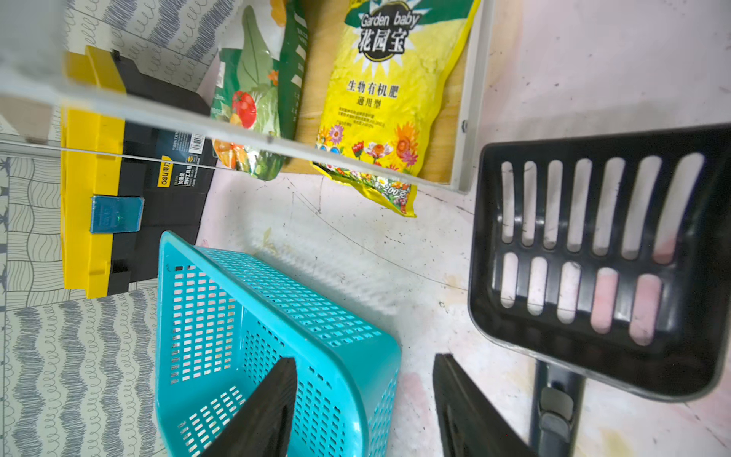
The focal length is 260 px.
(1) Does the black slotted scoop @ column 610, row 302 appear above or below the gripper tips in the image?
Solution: In the image, the black slotted scoop @ column 610, row 302 is above the gripper tips.
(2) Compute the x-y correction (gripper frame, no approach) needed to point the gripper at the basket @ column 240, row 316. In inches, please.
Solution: It's 7.4 inches to the left and 8.0 inches down in the gripper's frame.
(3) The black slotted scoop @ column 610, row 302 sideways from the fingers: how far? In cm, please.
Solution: About 13.9 centimeters to the right, I think.
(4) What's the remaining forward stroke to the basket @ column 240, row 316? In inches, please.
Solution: Around 8.9 inches to go.
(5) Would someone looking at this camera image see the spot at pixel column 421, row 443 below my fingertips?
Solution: Yes.
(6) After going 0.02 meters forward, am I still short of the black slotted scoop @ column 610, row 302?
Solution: Yes
